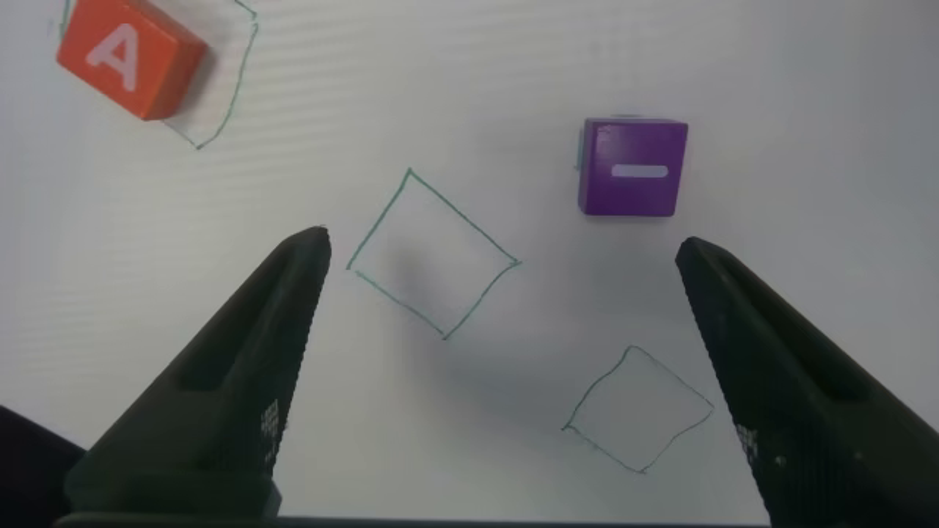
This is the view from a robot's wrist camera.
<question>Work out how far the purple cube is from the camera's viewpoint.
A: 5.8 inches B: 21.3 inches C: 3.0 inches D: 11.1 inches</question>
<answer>A</answer>
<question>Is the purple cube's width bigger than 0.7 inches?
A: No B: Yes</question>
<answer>B</answer>
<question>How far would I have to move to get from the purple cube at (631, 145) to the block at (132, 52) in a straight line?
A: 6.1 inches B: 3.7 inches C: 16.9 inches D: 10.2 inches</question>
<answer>A</answer>
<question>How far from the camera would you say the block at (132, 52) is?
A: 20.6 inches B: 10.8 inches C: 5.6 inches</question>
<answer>C</answer>
